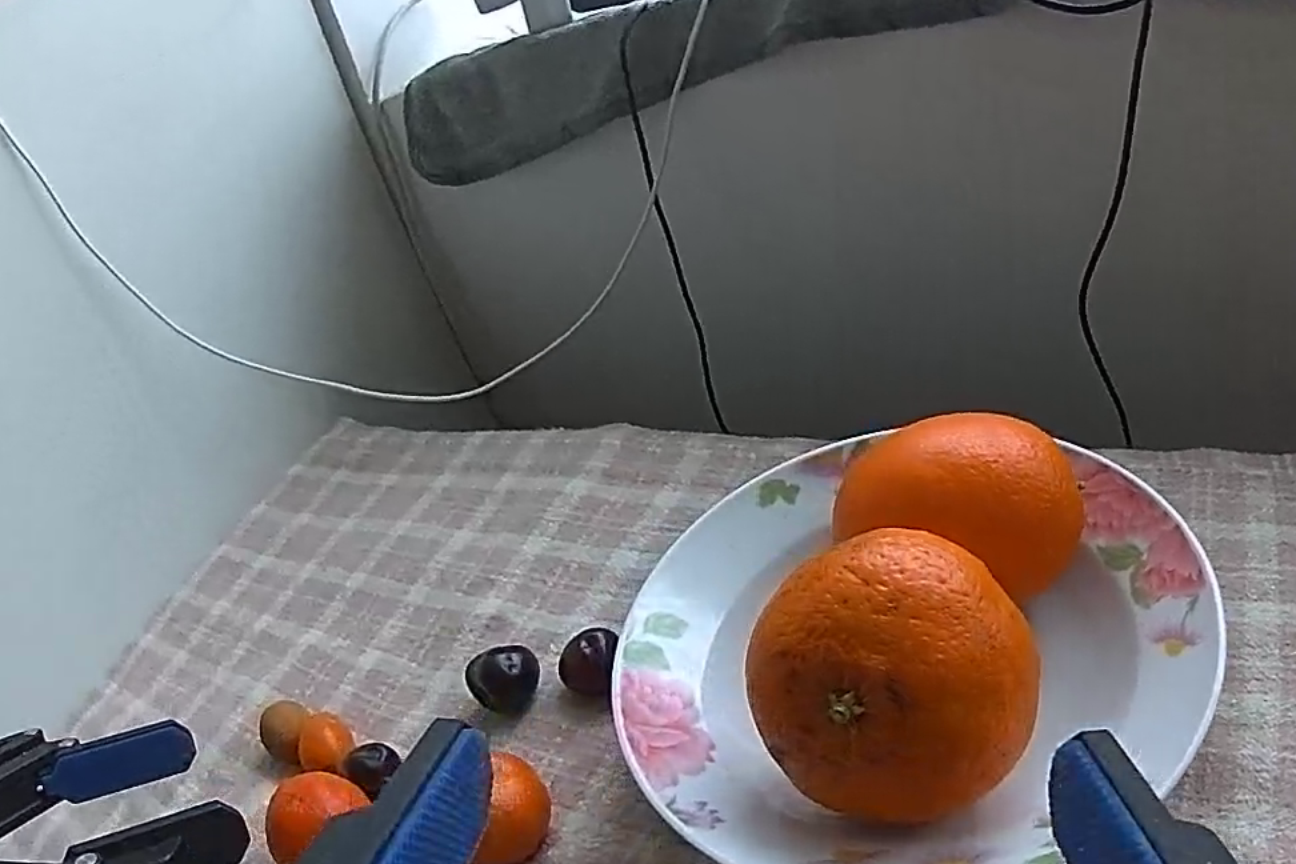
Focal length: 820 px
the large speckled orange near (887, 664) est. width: 67 mm
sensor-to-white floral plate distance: 222 mm
